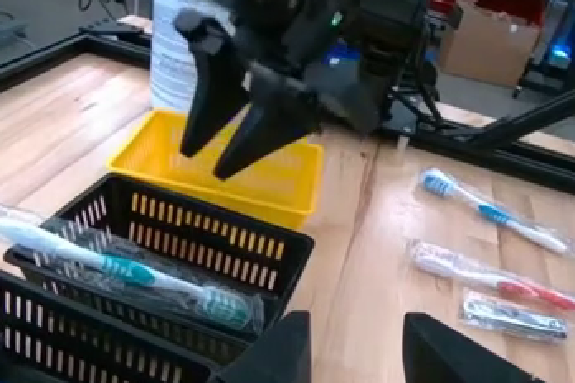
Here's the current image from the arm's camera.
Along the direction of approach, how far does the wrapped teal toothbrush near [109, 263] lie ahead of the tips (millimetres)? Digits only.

190

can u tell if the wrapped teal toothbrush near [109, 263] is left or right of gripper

left

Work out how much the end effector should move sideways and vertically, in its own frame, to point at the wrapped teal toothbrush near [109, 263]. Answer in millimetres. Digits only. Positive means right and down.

(-128, 59)

